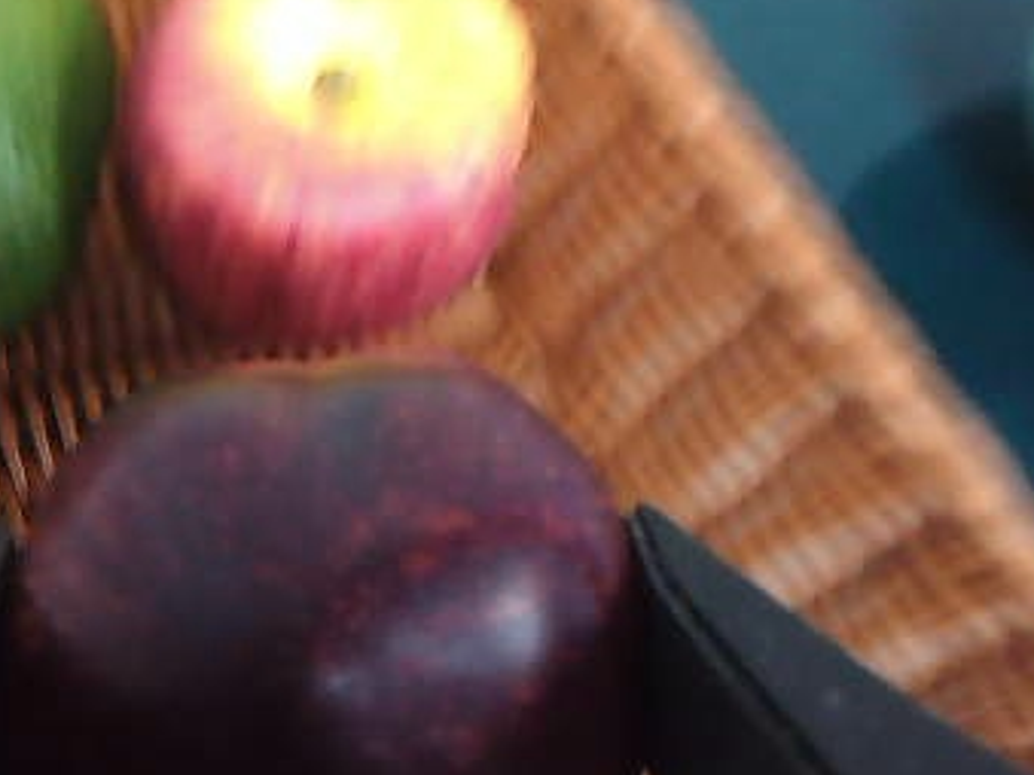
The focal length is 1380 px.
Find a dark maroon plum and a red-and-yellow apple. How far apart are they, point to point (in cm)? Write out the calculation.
Dark maroon plum: pixel (318, 718), depth ≈ 10.4 cm
Red-and-yellow apple: pixel (324, 114), depth ≈ 21.7 cm
Offset across the image ≈ 5.5 cm
Depth offset = 21.7 - 10.4 = 11.3 cm
Total distance = √(offset across the image² + depth offset²) = √(5.5² + 11.3²) = 12.6 cm
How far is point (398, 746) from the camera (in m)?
0.104
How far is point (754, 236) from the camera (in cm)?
22.9
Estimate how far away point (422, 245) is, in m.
0.215
